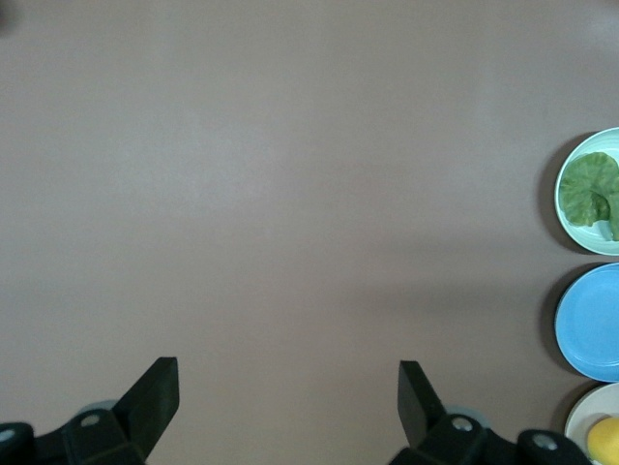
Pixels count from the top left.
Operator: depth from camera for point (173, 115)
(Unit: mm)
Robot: Around 604 millimetres
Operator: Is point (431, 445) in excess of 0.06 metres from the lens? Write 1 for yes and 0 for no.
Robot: 1
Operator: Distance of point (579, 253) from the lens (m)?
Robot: Around 0.61 metres
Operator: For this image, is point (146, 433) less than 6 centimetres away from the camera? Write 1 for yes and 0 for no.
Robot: 0
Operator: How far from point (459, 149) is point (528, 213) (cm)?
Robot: Around 15 centimetres
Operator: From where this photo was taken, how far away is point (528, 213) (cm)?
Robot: Around 61 centimetres
